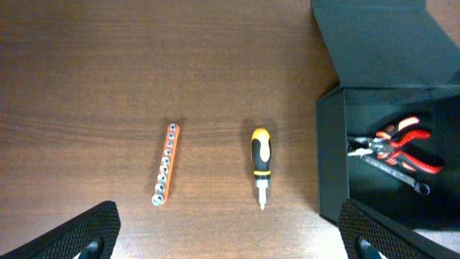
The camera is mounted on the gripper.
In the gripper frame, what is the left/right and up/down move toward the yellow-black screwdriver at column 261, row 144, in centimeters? 4.4 centimeters to the right, then 9.6 centimeters down
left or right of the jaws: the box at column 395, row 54 Right
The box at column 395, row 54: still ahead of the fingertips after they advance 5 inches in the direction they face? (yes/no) Yes
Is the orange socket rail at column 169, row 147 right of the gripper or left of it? Left
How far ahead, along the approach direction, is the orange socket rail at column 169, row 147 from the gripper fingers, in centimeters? 23.1 centimeters
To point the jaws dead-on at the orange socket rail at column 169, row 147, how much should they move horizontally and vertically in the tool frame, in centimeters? 9.1 centimeters to the left, then 10.6 centimeters down
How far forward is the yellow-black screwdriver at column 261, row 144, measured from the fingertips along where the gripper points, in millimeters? 224 millimeters
